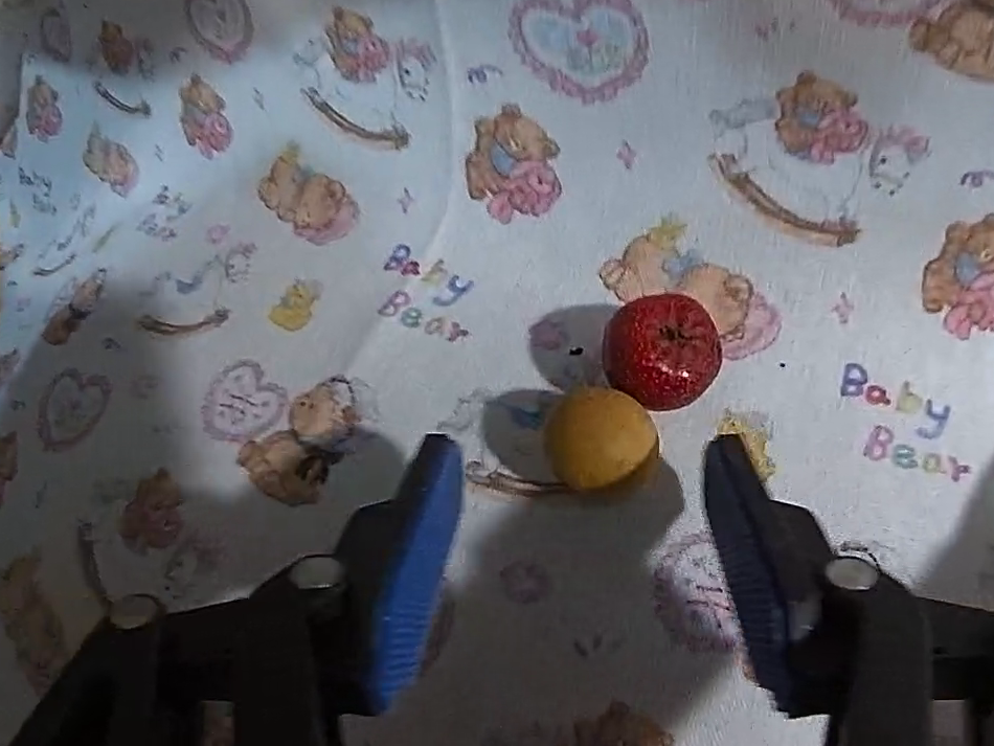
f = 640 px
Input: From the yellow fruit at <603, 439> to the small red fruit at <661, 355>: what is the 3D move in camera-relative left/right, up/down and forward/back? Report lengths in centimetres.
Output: 1.3 cm to the right, 1.6 cm up, 1.0 cm forward
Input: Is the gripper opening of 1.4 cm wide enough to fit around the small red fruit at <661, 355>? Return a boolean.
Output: false
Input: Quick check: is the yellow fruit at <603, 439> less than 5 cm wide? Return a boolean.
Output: true
